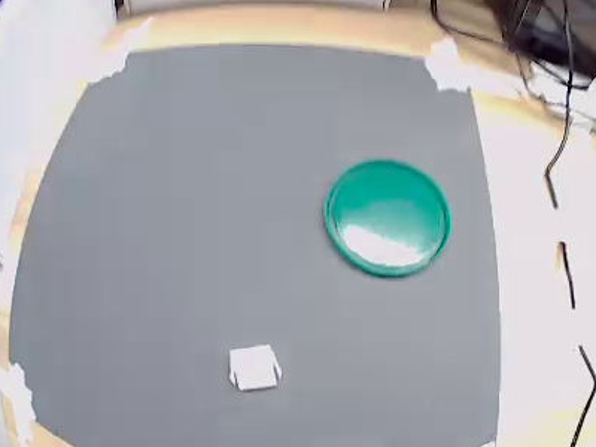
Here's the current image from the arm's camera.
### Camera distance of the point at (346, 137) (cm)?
31.6 centimetres

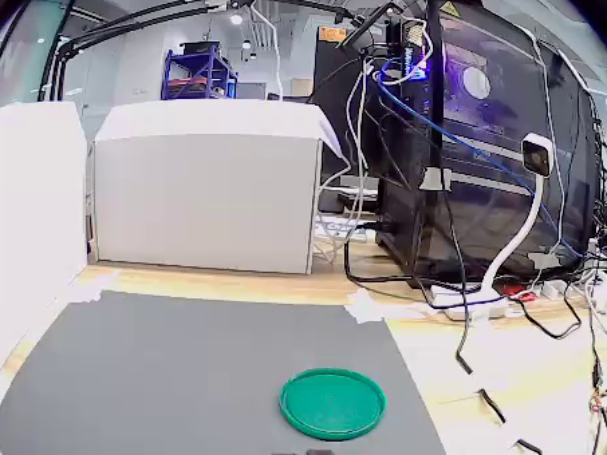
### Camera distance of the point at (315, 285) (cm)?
50.8 centimetres

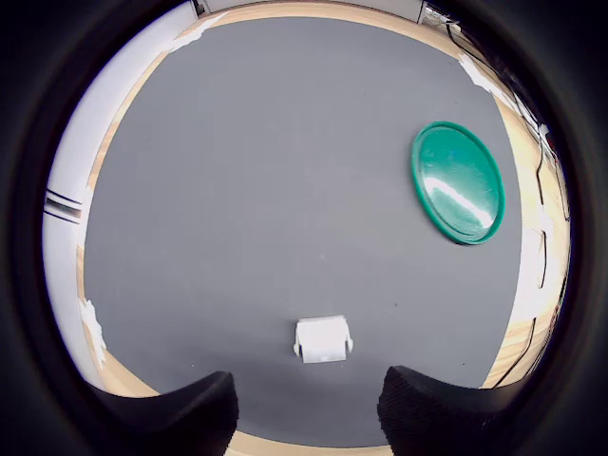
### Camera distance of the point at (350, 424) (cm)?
12.9 centimetres

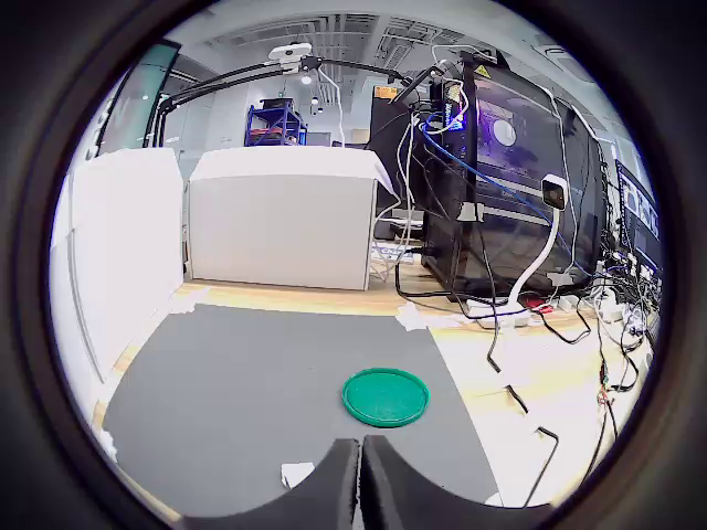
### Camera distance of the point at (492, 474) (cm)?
17.2 centimetres

